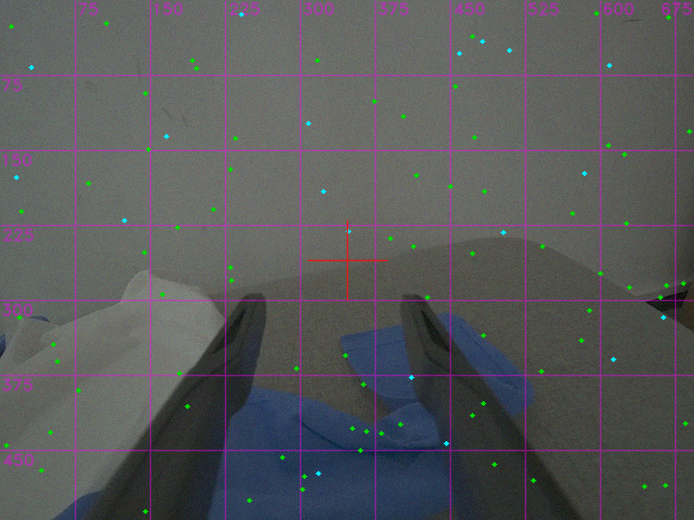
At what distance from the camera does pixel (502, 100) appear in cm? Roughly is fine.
About 52cm.
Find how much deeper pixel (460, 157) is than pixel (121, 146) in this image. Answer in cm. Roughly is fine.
About 9cm.
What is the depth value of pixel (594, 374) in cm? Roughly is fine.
About 26cm.
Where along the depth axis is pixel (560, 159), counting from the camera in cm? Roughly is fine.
About 58cm.
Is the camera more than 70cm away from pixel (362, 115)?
No.
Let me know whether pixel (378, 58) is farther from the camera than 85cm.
No.
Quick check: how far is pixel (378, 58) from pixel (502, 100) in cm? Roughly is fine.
About 20cm.
